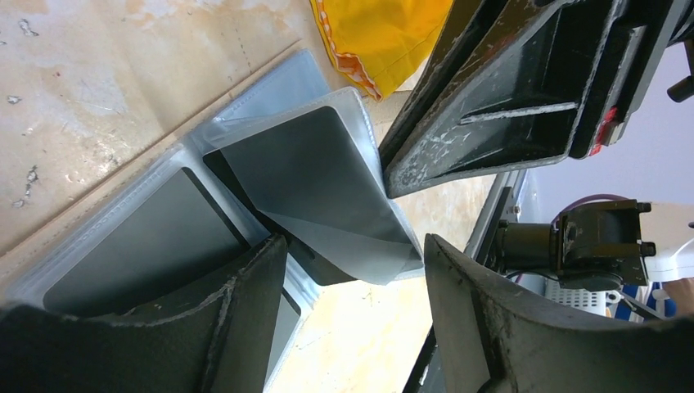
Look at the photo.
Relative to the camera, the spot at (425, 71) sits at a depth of 130 millimeters.
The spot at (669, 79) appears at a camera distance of 525 millimeters.
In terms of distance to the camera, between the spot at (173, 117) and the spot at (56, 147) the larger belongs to the spot at (173, 117).
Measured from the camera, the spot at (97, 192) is 102 millimeters away.
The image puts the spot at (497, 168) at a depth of 138 millimeters.
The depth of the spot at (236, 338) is 89 millimeters.
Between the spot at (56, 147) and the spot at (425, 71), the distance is 118 millimeters.
